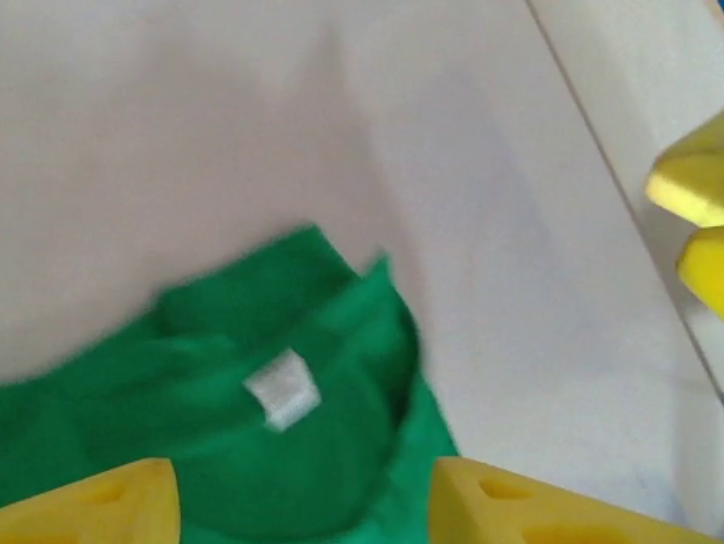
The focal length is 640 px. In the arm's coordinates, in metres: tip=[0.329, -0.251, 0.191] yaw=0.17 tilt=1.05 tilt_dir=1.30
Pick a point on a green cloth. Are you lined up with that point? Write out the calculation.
Green cloth: at (329, 515)
Where the gripper would land if it went straight down: (5, 533)
Gap right in the image ≈ 0.115 m
Gap up in the image ≈ 0.008 m
Image right, in the arm's axes = (cos(yaw), sin(yaw)) = (cos(0.17), sin(0.17)) = (0.986, 0.169)
Image up, in the arm's axes = (-sin(yaw), cos(yaw)) = (-0.169, 0.986)
Move = gap right · image right + gap up · image up = 0.115 · (0.986, 0.169) + 0.008 · (-0.169, 0.986) = (0.112, 0.027) m
New position = tip + move = (0.329, -0.251) + (0.112, 0.027) = (0.441, -0.224) m
Distance to move = √(0.112² + 0.027²) = 0.115 m
Lined up (within 0.02 m)? 0.115 ≥ 0.02, so no
